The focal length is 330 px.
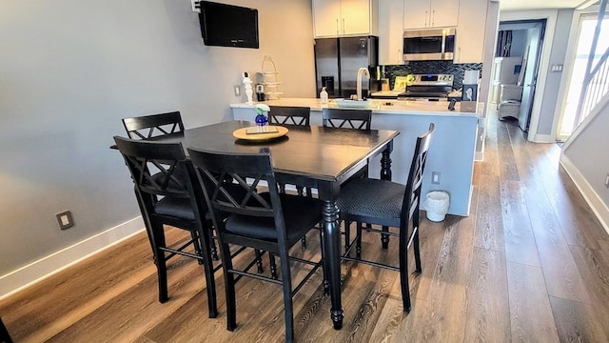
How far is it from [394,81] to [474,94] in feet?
8.19

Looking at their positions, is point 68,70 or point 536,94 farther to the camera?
point 536,94

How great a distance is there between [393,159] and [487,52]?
2.36 meters

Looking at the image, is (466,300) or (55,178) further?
(55,178)

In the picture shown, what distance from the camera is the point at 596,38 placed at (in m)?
3.80

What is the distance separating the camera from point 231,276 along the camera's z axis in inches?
65.7

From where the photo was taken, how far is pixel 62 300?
6.64 feet

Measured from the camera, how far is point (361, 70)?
9.37 ft

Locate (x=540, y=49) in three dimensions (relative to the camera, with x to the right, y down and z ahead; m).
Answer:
(3.94, -2.04, 5.47)

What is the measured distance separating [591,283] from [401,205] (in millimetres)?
1320

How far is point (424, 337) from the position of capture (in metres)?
1.62

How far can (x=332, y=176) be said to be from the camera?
4.52 feet

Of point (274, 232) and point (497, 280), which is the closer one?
point (274, 232)

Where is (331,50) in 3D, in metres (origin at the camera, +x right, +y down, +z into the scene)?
(0.39, -1.74, 4.71)

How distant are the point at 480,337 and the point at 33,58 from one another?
3009 millimetres

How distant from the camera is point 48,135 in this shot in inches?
85.5

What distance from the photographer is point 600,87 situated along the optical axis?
381 centimetres

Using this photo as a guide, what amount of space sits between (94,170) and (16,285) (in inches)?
34.3

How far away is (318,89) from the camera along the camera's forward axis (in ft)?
16.2

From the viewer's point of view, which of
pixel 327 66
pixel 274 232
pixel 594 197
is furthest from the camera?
pixel 327 66

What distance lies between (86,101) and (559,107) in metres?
6.18

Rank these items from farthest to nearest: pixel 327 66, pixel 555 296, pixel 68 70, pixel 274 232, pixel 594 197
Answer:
pixel 327 66, pixel 594 197, pixel 68 70, pixel 555 296, pixel 274 232

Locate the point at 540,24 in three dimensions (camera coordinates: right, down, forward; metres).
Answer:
(4.06, -2.53, 5.65)
